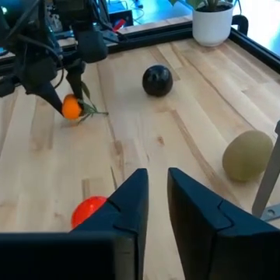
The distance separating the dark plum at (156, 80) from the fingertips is 14.8 inches.
